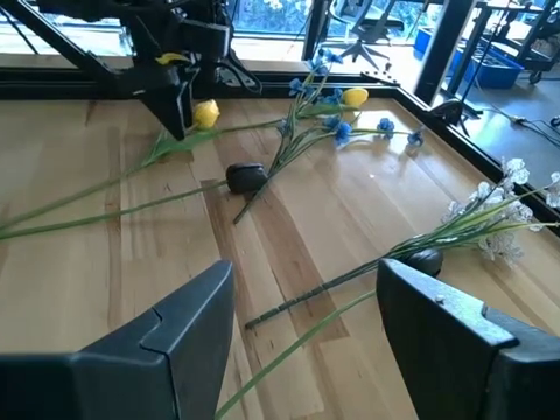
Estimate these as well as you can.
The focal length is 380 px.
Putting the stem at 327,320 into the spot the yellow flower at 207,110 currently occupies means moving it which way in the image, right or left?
left
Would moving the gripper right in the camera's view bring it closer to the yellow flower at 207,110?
no
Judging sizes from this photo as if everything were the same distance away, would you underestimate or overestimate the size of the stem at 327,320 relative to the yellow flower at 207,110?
overestimate
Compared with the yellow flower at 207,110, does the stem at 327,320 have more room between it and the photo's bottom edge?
no
